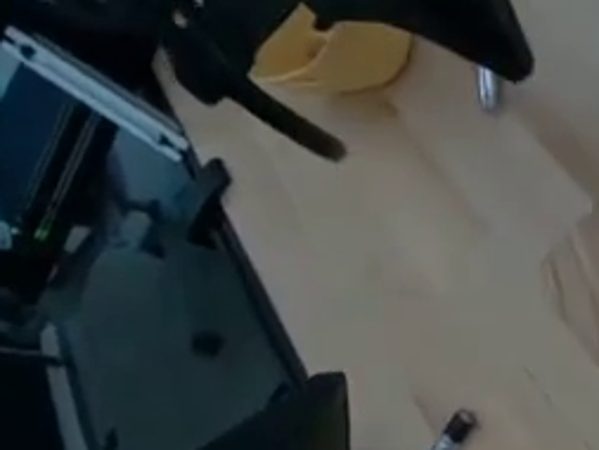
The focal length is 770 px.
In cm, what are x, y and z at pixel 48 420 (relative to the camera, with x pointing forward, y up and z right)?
(262.8, -63.3, -79.0)

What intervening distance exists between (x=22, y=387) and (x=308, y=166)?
241.3 cm

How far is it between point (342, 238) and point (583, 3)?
18.7 centimetres

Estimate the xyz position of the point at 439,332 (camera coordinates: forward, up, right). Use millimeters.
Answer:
(377, -54, 70)

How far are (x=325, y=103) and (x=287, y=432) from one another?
1.328 feet

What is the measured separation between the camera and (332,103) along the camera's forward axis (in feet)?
1.549

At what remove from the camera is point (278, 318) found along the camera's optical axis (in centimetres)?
48.5

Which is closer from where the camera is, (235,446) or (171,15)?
(235,446)

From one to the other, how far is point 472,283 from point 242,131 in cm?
23.8

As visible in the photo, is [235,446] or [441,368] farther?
[441,368]

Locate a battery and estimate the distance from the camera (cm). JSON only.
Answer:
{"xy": [441, 448], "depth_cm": 36.1}

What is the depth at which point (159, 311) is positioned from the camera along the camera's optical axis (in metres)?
2.344

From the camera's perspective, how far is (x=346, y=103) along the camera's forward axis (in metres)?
0.460

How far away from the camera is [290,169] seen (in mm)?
497

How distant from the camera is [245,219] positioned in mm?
532

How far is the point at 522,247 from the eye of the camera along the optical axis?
34.2cm

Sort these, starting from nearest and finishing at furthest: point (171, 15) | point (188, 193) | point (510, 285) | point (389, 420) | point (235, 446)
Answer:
1. point (235, 446)
2. point (171, 15)
3. point (510, 285)
4. point (389, 420)
5. point (188, 193)

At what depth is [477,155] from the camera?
1.222 feet
